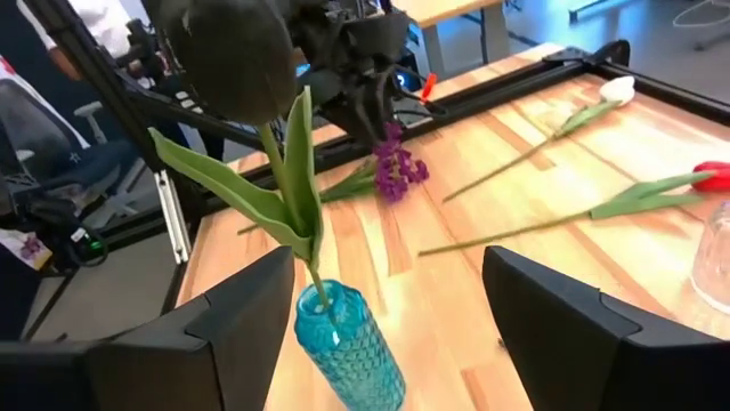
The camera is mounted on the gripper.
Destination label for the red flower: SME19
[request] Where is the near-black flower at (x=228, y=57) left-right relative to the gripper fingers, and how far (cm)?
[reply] left: 4.4
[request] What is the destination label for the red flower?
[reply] The destination label for the red flower is SME19.
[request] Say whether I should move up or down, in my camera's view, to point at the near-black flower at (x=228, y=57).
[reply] up
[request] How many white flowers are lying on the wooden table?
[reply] There is one white flower on the table.
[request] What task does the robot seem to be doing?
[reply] Arranging flowers in a vase
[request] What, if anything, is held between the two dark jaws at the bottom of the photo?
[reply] Nothing that can be seen
